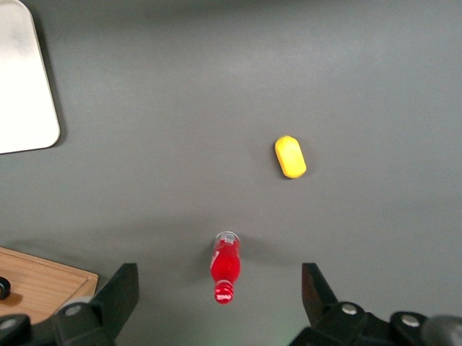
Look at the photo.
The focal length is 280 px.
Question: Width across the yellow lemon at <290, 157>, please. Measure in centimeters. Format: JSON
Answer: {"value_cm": 4.9}

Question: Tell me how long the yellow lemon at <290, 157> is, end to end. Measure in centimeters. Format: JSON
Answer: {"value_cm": 8.1}

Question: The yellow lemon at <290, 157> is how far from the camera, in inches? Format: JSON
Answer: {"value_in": 20.0}

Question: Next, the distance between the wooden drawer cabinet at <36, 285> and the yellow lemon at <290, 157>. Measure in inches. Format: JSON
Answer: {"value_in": 21.4}

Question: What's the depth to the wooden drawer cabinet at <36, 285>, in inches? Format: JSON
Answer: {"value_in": 20.9}

